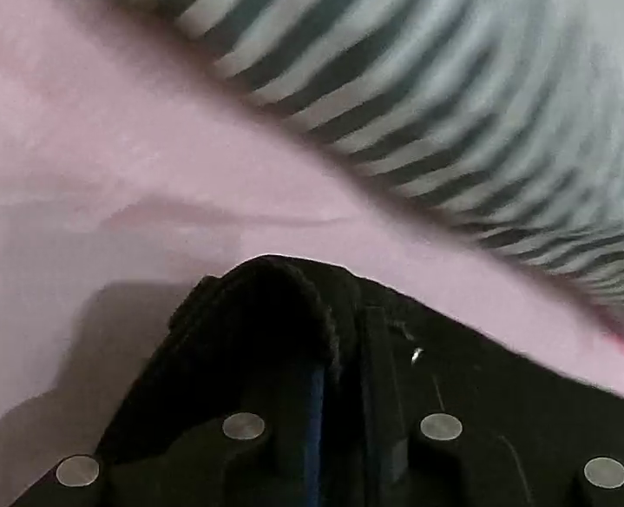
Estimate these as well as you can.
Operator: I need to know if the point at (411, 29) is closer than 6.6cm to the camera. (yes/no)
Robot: no
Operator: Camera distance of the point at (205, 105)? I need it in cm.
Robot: Close to 17cm.
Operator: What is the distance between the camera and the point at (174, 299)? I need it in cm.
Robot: The camera is 15cm from the point at (174, 299).
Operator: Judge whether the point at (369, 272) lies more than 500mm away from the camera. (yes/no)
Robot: no
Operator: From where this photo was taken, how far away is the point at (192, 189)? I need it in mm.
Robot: 161mm from the camera.
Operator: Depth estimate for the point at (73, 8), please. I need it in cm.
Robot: Somewhere near 14cm.
